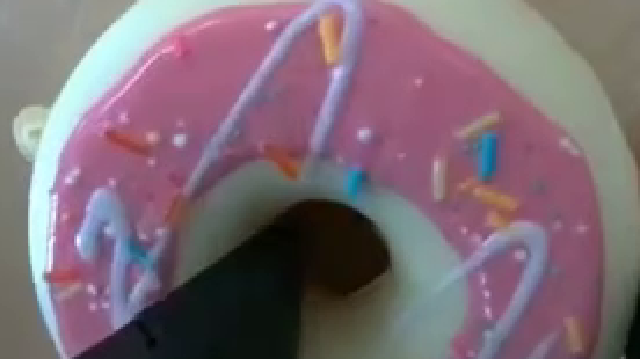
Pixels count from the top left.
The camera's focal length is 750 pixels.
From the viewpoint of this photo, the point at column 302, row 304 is 106 millimeters away.
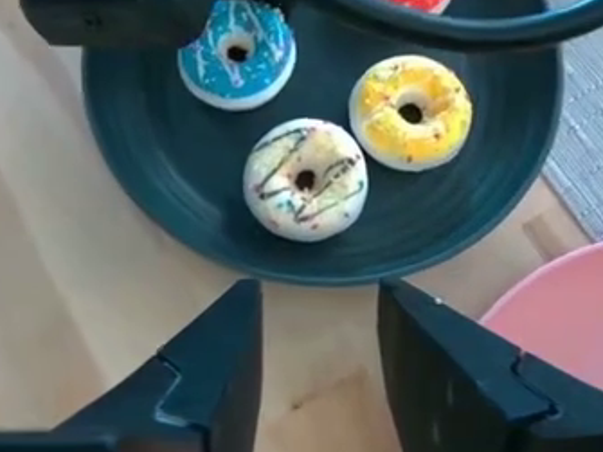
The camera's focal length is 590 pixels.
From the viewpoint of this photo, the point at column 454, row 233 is 232 millimeters away.
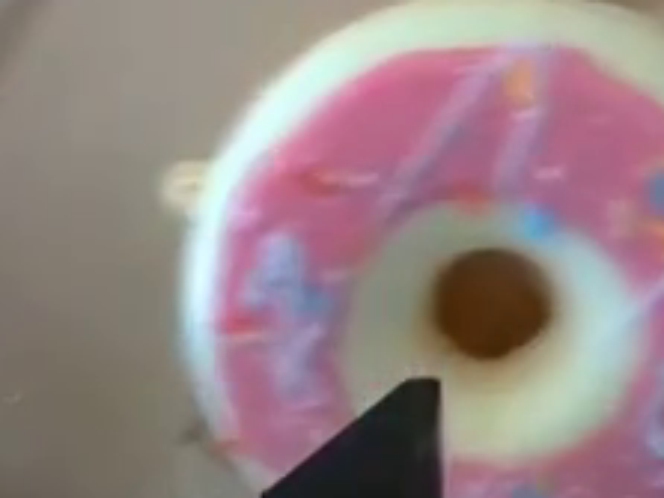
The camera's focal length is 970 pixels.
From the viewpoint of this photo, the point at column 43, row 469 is 189 millimeters away.
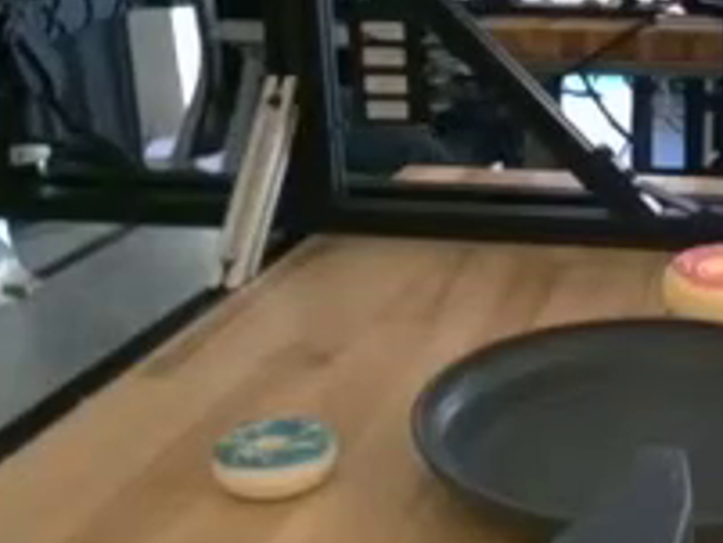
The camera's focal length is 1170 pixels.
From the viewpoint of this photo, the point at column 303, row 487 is 494 millimeters away.
